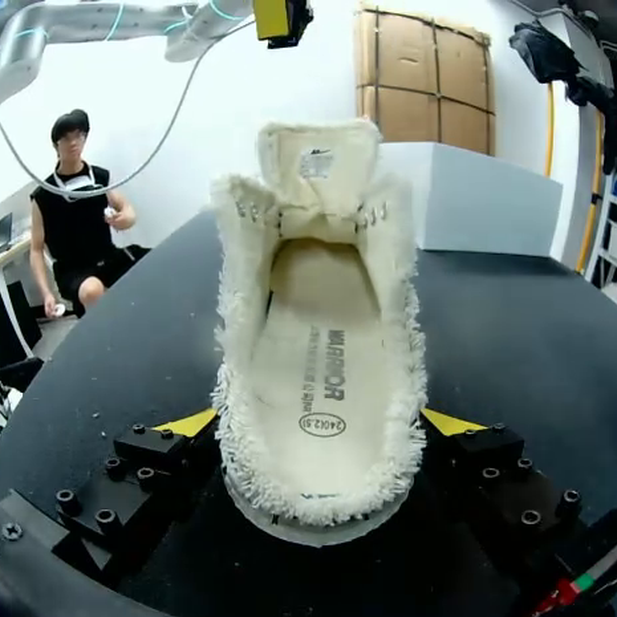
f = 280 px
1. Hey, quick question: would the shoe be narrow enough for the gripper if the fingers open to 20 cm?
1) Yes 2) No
1)
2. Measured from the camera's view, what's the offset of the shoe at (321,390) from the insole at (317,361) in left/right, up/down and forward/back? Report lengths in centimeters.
0.2 cm to the right, 1.0 cm down, 1.4 cm back
